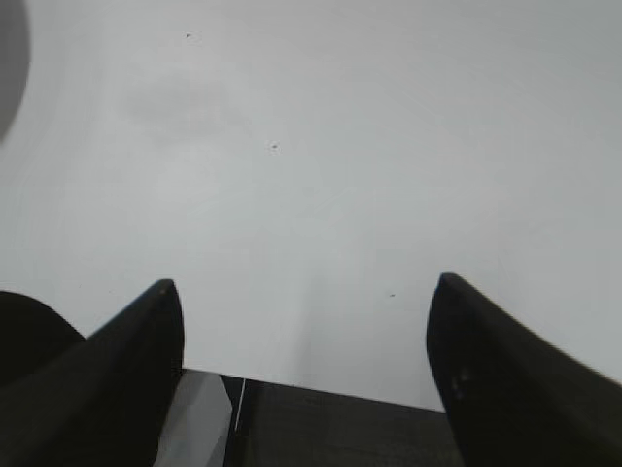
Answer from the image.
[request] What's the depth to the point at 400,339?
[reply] 26.4 centimetres
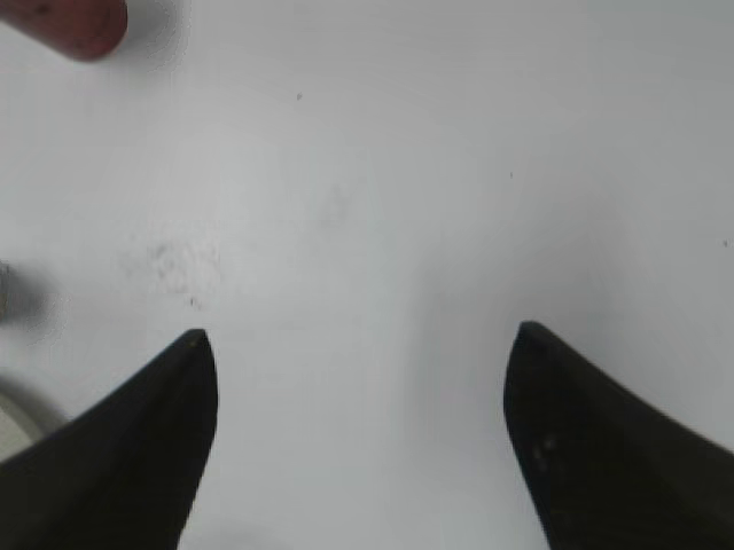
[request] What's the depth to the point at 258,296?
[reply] 38.2 centimetres
